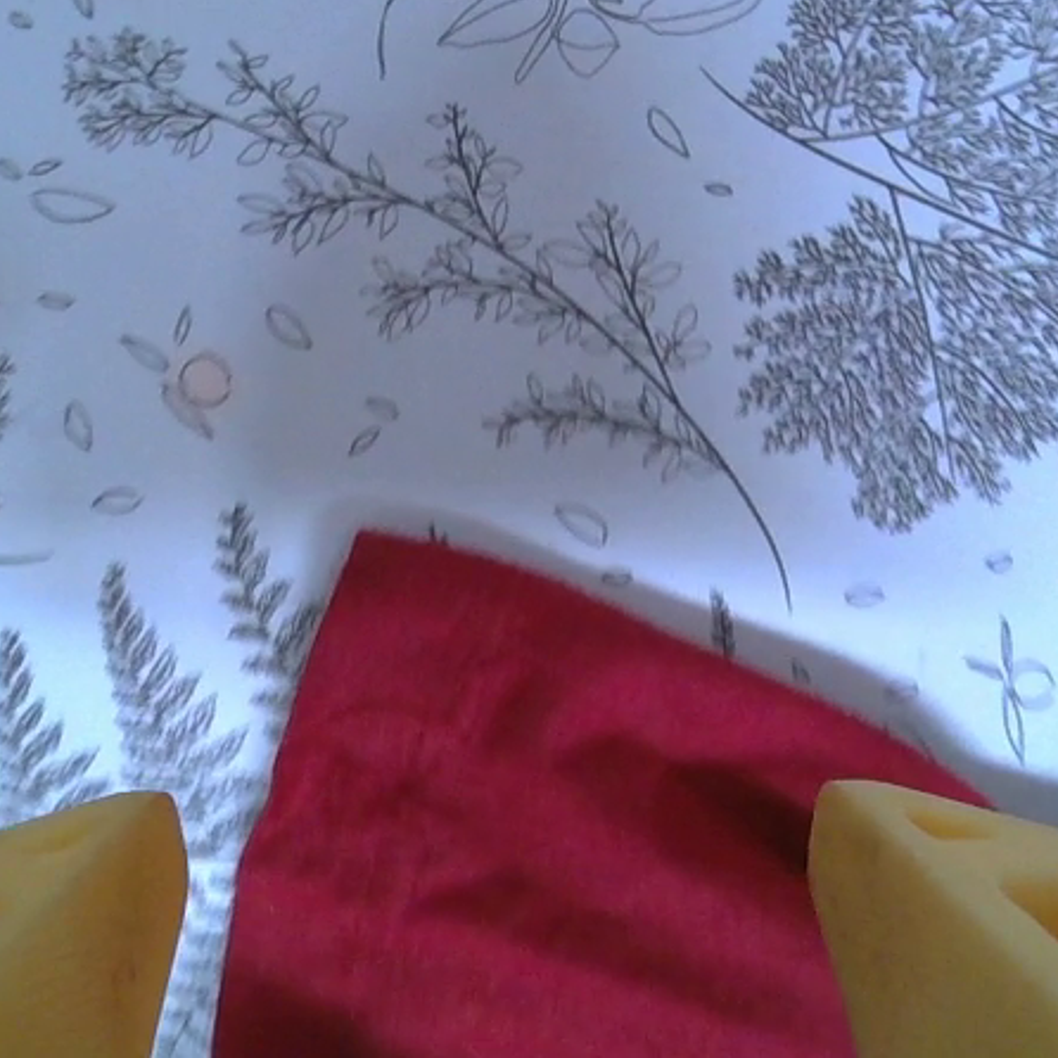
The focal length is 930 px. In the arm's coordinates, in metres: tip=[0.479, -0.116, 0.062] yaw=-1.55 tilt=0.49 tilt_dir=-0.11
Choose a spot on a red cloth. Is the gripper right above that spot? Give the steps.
Red cloth: at (527, 845)
Going straight down, the gripper lands at: (477, 738)
Error right in the picture ~ 0.008 m
Error up in the picture ~ -0.016 m
Picture right, in the arm's axes = (cos(yaw), sin(yaw)) = (cos(-1.55), sin(-1.55)) = (0.021, -1.000)
Picture up, in the arm's axes = (-sin(yaw), cos(yaw)) = (1.000, 0.021)
Move = error right * picture right + error up * picture up = 0.008 * (0.021, -1.000) + (-0.016) * (1.000, 0.021) = (-0.016, -0.008) m
Target = tip + move = (0.479, -0.116) + (-0.016, -0.008) = (0.463, -0.124) m
Length of the move = sqrt((-0.016)**2 + (-0.008)**2) = 0.018 m
Lined up (within 0.02 m)? 0.018 < 0.02, so yes
